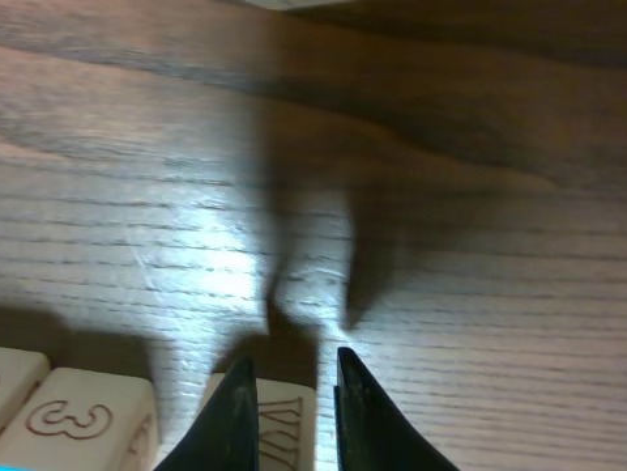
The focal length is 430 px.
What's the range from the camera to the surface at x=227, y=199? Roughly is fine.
~9 centimeters
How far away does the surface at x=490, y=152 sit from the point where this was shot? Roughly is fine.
~9 centimeters
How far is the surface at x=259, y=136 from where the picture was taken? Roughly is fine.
~9 centimeters
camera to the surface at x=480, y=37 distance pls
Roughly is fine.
~8 centimeters
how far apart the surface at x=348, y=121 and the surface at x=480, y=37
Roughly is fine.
~3 centimeters
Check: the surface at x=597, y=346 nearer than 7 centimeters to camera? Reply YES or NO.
NO
